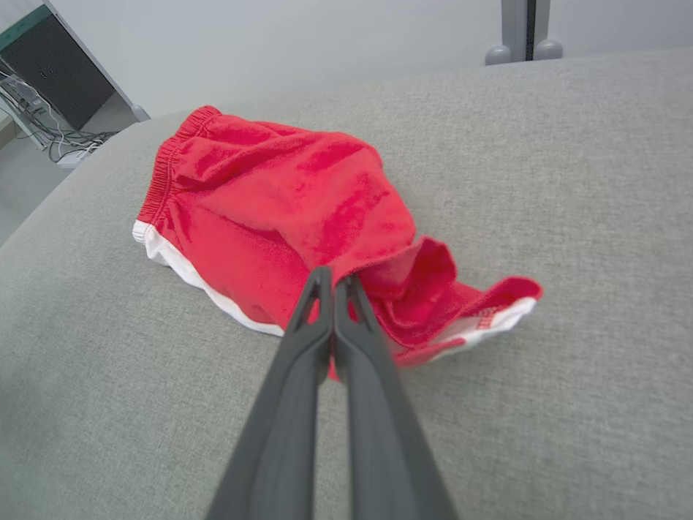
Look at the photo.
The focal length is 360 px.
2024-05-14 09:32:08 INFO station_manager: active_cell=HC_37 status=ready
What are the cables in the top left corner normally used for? Cables like those normally carry power or data between devices.
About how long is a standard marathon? About 42.2 kilometres
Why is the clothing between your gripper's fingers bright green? It isn't green; it's red and white.
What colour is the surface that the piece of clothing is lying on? The surface is grey.
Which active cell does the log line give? HC_37
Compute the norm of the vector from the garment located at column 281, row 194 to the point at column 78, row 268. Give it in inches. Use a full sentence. A string stretched from the garment located at column 281, row 194 to the point at column 78, row 268 would measure 10.0 in.
